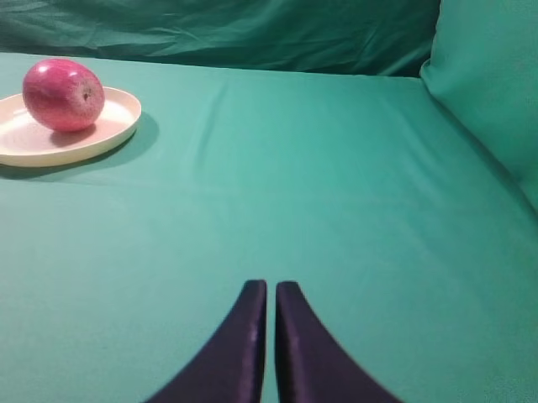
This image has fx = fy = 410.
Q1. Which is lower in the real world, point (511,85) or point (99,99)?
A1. Point (99,99)

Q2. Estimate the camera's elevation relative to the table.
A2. 239mm

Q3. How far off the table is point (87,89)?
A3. 57mm

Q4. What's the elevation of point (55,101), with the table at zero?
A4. 53mm

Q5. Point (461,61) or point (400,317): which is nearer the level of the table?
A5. Point (400,317)

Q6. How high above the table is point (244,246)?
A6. 0mm

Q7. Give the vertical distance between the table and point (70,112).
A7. 39mm

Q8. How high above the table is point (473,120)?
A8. 24mm

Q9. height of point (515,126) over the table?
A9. 57mm

